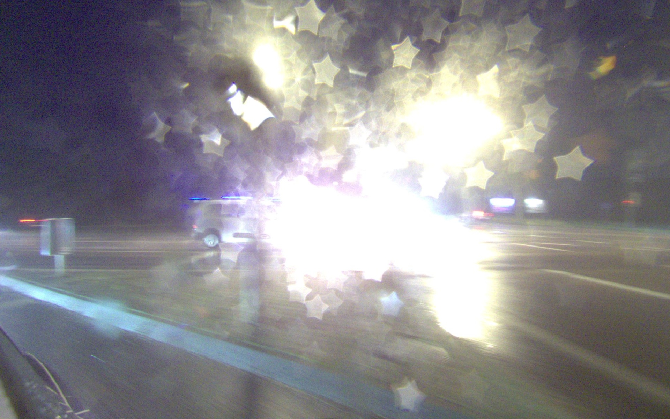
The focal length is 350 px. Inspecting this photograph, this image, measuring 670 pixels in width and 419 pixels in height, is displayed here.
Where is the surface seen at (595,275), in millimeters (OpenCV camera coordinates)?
(5605, 1372, 7342)

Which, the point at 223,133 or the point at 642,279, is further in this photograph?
the point at 642,279

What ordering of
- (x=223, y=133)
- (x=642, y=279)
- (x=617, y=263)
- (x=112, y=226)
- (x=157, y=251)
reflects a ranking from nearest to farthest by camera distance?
1. (x=223, y=133)
2. (x=642, y=279)
3. (x=617, y=263)
4. (x=157, y=251)
5. (x=112, y=226)

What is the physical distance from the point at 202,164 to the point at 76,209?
14.8 meters

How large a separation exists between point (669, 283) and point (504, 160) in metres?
36.9

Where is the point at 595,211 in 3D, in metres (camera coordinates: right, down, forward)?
(26.92, 0.28, 35.25)

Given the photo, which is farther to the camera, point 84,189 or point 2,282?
point 84,189

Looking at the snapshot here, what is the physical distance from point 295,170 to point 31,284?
27129 mm

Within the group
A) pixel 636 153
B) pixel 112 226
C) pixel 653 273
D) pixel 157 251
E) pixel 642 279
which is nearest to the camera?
pixel 642 279

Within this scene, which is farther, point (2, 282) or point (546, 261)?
point (546, 261)

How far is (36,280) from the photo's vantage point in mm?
7227

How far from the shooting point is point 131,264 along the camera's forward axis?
9.87m

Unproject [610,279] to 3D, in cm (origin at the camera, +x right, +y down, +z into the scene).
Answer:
(554, 136, 686)

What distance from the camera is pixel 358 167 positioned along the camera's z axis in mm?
33791

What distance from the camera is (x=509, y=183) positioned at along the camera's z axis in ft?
127

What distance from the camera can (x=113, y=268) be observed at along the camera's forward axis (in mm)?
9108

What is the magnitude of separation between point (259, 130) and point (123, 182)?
5284cm

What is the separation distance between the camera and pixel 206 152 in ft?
137

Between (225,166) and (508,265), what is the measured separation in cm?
3732

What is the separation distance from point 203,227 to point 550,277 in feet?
36.2

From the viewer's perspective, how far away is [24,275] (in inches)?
308

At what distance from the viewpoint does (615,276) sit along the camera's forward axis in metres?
7.25

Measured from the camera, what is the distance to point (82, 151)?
162 feet
